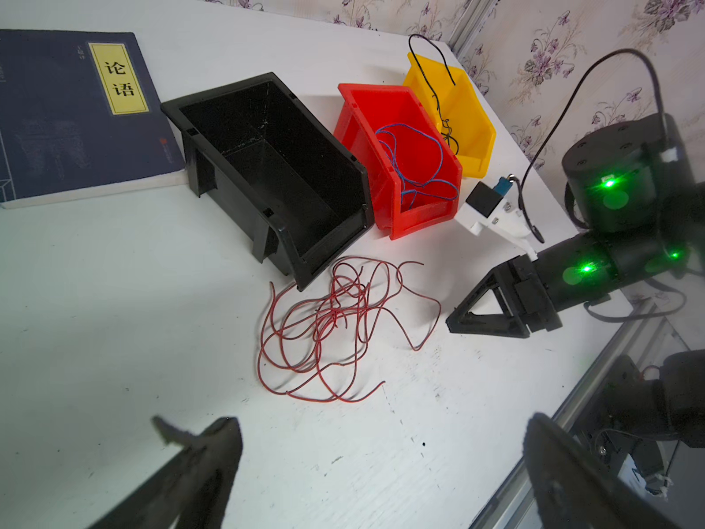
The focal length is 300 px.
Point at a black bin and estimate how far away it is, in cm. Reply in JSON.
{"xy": [270, 163], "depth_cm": 35.5}
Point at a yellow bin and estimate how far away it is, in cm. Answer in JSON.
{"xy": [472, 127], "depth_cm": 50.3}
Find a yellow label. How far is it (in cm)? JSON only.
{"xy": [120, 81], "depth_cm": 31.0}
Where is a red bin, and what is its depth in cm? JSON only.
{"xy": [375, 106], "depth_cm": 40.4}
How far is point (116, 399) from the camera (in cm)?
21.6
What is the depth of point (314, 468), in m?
0.250
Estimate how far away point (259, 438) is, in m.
0.243
